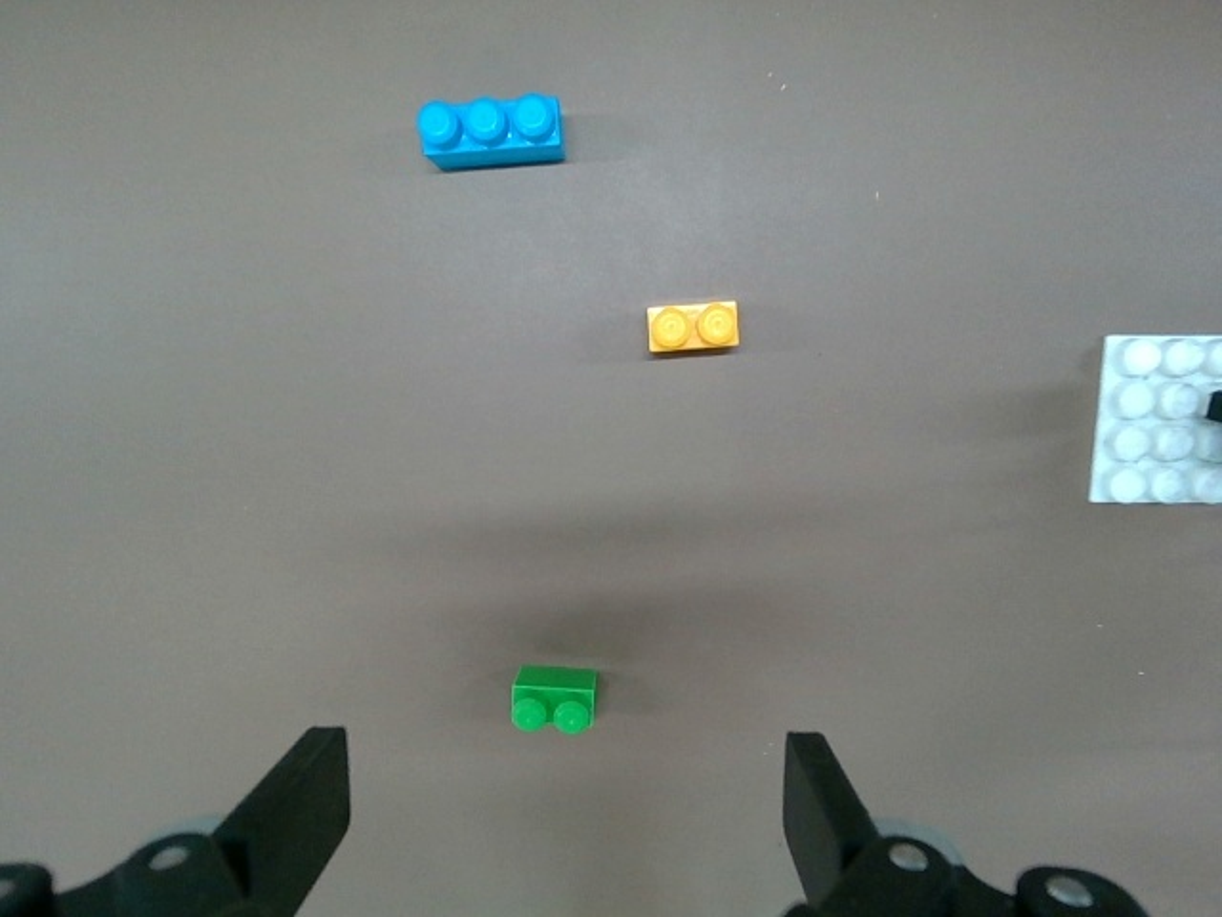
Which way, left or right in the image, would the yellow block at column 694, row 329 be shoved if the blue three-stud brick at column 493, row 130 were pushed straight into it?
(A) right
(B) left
A
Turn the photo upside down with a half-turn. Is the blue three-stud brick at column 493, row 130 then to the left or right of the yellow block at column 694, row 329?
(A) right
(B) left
A
